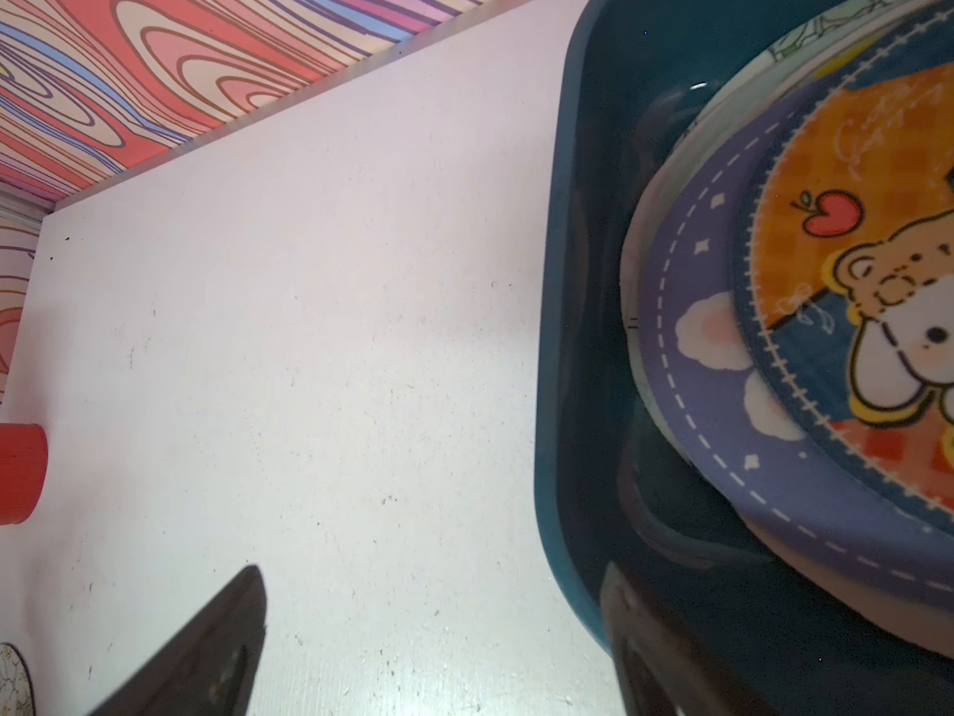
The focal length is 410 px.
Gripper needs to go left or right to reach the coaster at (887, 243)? Right.
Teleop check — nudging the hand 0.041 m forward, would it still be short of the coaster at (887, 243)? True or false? True.
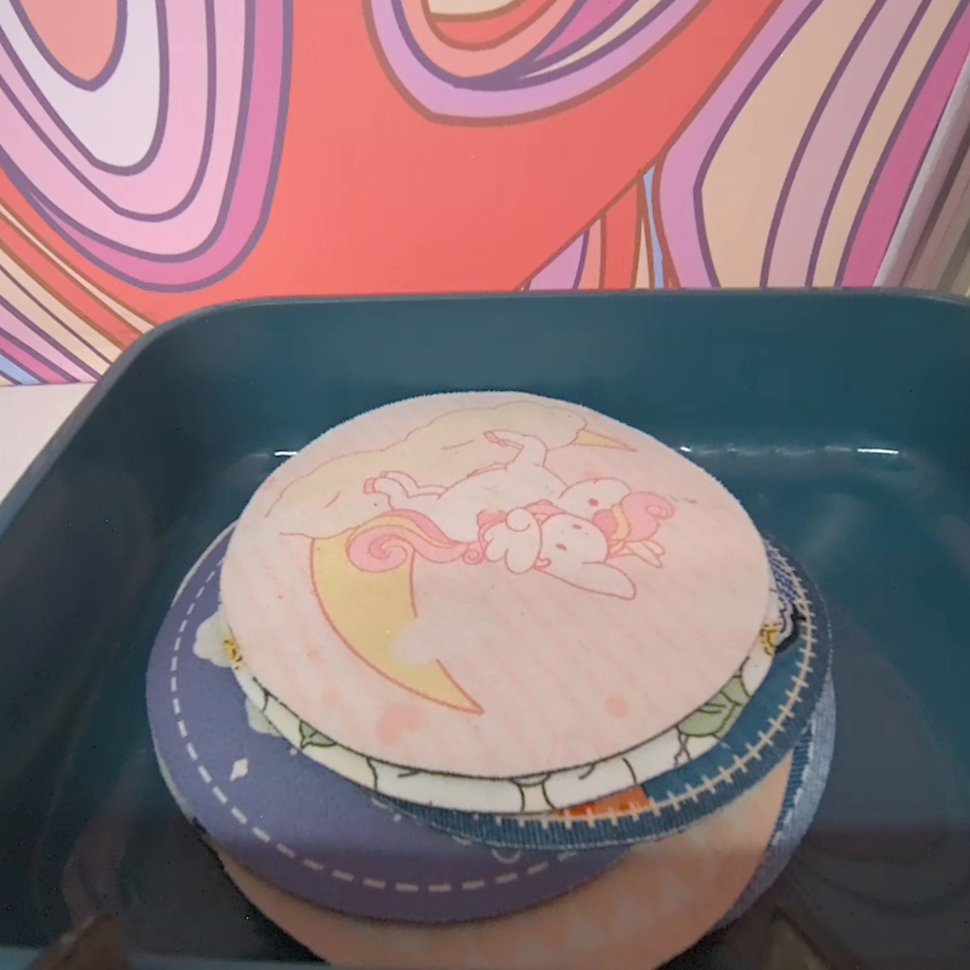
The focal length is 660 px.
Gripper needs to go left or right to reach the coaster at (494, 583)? Right.
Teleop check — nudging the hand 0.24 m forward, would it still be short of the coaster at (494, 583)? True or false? False.
